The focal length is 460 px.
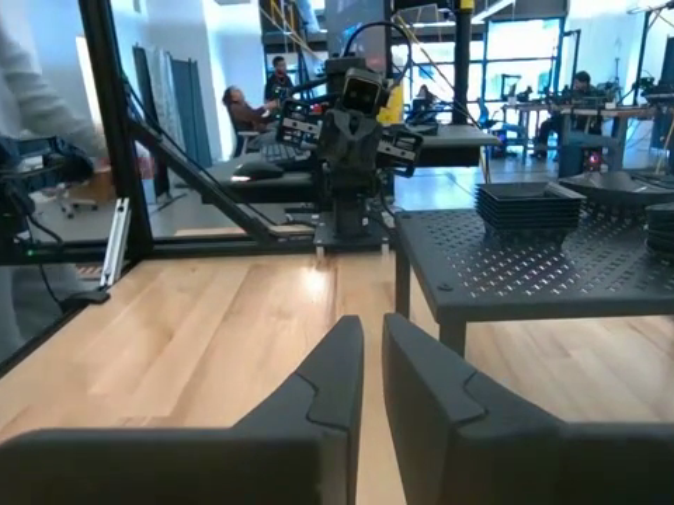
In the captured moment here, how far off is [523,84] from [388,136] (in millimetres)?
4181

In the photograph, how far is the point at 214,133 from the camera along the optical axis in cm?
458.9

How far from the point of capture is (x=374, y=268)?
68.7 cm

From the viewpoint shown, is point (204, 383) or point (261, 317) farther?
point (261, 317)

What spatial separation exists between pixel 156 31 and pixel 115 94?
420.0cm

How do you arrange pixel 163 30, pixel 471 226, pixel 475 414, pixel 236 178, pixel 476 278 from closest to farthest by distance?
pixel 475 414
pixel 476 278
pixel 471 226
pixel 236 178
pixel 163 30

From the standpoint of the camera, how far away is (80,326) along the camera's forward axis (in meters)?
0.547

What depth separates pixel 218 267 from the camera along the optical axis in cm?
72.6

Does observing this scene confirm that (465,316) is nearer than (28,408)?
Yes

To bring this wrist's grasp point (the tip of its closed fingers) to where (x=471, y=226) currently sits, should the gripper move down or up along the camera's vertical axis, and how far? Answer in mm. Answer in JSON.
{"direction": "up", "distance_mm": 42}

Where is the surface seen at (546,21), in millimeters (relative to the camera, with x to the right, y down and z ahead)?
(1820, -2001, 3970)

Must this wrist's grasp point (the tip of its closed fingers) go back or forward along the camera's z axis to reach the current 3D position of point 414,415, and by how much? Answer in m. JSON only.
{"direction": "back", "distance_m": 0.029}

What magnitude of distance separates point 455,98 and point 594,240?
4.128 ft

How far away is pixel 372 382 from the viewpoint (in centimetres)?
41.5

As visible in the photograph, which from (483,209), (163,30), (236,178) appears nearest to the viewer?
(483,209)

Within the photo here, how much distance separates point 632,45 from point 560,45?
0.540 metres

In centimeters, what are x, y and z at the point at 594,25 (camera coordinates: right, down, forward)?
(217.6, -191.3, 386.6)

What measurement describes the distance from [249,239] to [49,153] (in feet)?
1.213

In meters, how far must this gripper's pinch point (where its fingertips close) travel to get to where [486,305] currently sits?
0.161

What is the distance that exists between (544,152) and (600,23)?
44.29 inches

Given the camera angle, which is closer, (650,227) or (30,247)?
(650,227)

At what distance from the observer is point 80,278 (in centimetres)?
74.1

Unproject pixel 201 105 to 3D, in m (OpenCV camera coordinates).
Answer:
(-1.339, -1.448, 4.500)

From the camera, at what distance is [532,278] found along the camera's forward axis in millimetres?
284

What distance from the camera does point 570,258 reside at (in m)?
0.314

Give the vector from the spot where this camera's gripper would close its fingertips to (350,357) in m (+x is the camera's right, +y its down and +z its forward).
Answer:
(-0.007, -0.001, -0.029)

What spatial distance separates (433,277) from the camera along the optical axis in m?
0.293
